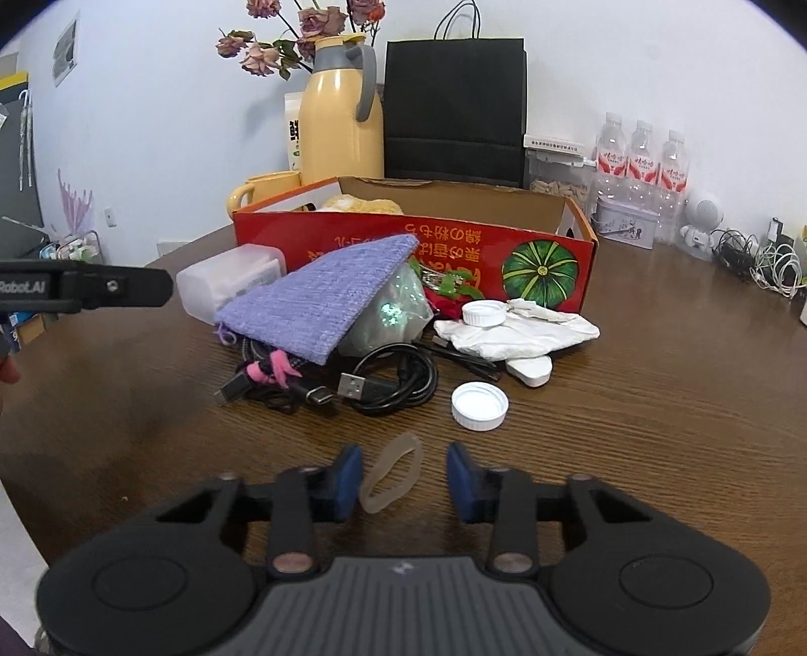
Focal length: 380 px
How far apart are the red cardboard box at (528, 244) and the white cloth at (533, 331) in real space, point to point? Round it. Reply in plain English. 0.07 m
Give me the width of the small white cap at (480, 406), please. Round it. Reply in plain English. 0.03 m or so.
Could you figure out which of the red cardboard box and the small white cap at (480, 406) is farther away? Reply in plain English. The red cardboard box, by depth.
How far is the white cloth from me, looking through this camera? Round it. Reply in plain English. That's 0.24 m.
